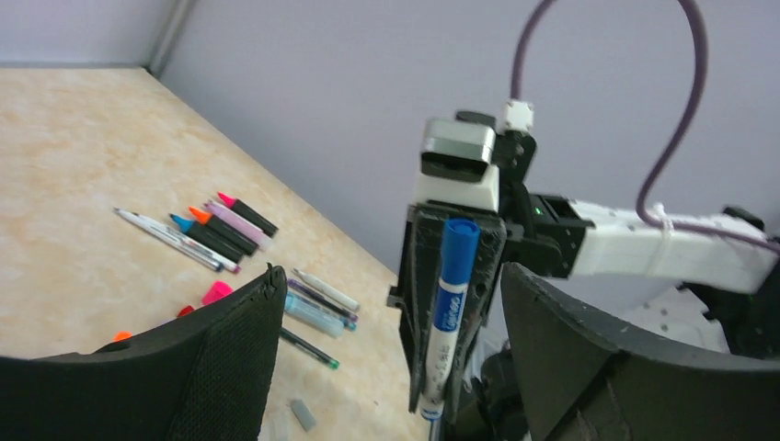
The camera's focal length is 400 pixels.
Measured from the fingertips, the white pen near (307, 277) is forty-four centimetres away.
